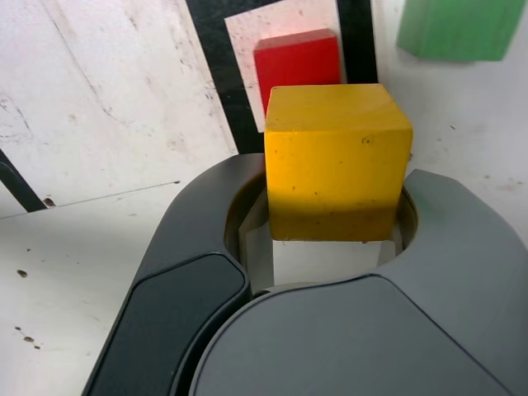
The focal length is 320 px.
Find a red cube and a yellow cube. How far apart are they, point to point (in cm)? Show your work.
Red cube: pixel (297, 60), depth ≈ 15.5 cm
Yellow cube: pixel (337, 161), depth ≈ 8.7 cm
Difference in the image plane ≈ 5.7 cm
Depth difference = 15.5 - 8.7 = 6.8 cm
Total distance = sqrt(difference in the image plane^2 + depth difference^2) = sqrt(5.7^2 + 6.8^2) = 8.9 cm
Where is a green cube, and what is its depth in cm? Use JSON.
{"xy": [458, 28], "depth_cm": 14.3}
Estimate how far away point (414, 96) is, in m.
0.20
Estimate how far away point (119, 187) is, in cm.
25.1
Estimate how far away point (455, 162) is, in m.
0.22
